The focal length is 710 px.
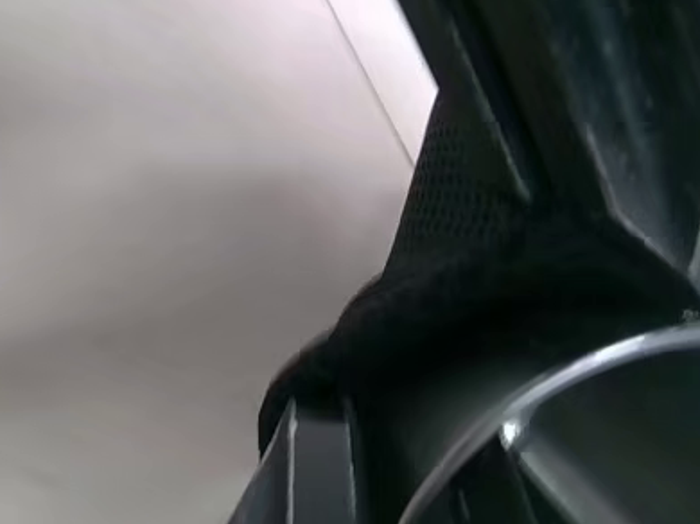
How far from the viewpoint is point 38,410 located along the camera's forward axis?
0.392 ft

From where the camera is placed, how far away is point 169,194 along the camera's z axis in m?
0.166

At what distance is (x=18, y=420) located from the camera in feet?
0.382

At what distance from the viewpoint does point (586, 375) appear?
71 mm

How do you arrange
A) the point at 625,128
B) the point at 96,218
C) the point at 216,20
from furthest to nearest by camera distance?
the point at 216,20
the point at 96,218
the point at 625,128

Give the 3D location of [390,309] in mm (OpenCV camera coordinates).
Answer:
(4, 5, 74)

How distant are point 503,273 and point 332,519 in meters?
0.027

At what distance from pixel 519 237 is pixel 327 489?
29 millimetres

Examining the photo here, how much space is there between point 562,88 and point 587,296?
0.067 feet

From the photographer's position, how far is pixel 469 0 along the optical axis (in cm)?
5.8

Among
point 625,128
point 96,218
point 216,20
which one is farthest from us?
point 216,20

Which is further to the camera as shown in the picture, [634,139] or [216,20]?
[216,20]

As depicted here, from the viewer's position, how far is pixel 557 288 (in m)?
0.067

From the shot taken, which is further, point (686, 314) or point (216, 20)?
point (216, 20)

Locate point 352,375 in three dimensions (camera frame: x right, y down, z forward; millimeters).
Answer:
(0, 13, 79)

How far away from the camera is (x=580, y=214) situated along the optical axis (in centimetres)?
6.1

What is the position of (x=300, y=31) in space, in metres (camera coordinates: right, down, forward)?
(-0.017, -0.077, 0.243)

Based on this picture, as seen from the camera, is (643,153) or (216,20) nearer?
(643,153)

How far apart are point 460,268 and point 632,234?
0.015 meters

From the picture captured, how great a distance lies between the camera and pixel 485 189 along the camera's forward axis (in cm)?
6.6

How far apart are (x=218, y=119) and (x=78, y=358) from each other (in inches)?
3.40

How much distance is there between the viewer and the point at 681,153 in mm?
60

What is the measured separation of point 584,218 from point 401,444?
2.9cm
